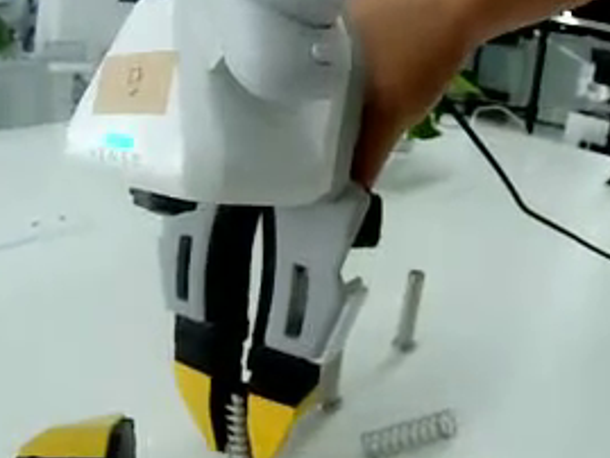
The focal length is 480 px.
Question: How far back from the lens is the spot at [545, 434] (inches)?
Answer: 9.7 in

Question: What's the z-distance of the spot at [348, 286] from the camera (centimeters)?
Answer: 16.3 cm

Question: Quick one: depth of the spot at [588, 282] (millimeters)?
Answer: 466 mm

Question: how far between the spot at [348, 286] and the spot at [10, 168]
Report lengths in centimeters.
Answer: 68.9 cm

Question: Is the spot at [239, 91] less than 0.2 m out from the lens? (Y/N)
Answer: Y

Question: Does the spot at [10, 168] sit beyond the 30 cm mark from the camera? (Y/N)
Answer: Y

